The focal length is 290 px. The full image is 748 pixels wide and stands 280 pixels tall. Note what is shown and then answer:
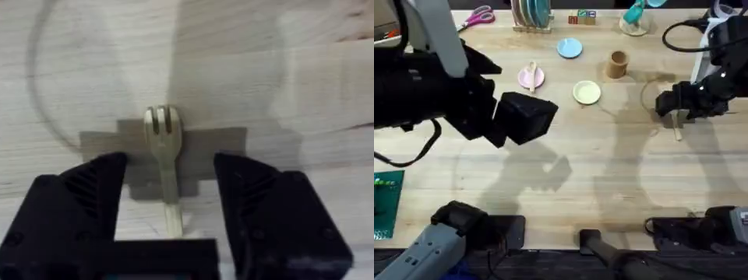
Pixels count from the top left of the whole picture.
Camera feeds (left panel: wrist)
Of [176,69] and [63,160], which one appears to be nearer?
[176,69]

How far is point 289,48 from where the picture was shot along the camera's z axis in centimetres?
18.1

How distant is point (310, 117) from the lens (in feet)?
0.662

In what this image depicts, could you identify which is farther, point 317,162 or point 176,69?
point 317,162

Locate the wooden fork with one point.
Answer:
[165, 148]

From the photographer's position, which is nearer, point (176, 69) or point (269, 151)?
point (176, 69)

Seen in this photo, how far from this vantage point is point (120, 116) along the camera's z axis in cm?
19.2

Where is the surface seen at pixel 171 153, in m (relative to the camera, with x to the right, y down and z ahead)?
(-0.011, 0.009, 0.200)

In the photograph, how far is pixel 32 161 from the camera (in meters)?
0.202

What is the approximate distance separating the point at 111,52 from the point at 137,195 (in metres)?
0.108

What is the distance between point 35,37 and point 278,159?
18.3 centimetres

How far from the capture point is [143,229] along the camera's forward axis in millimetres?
234

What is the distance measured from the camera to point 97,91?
18.4cm

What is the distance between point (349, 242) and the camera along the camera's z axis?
0.831ft

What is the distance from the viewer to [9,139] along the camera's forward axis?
0.193m

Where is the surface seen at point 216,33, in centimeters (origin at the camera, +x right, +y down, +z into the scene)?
(1.8, -6.5, 17.4)

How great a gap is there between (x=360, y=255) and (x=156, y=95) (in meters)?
0.227

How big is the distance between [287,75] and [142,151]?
0.111 metres
